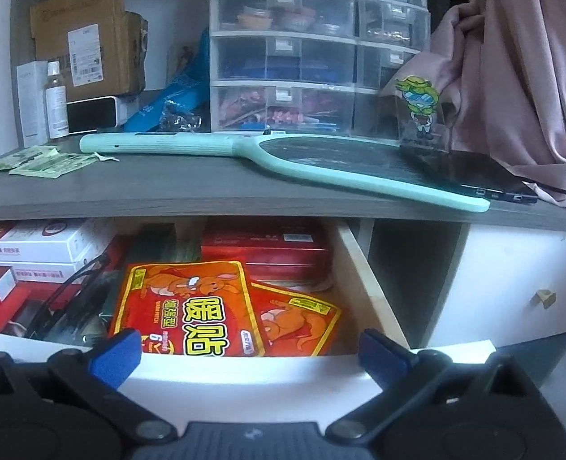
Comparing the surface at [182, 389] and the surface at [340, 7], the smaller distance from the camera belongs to the surface at [182, 389].
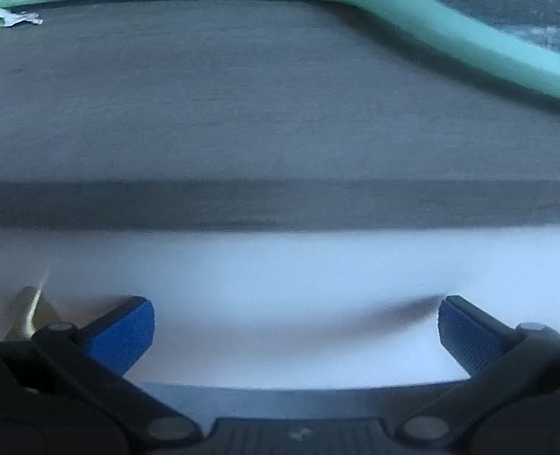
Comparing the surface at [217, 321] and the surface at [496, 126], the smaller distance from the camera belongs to the surface at [496, 126].
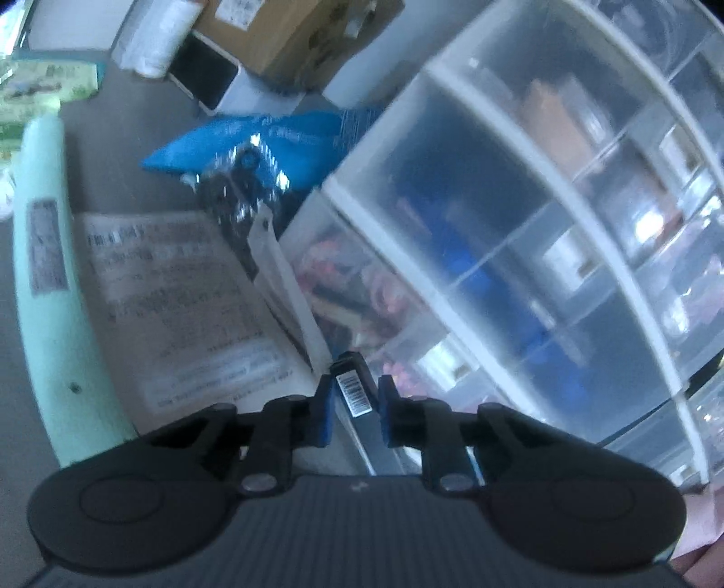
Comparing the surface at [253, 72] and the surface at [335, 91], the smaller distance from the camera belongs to the surface at [253, 72].
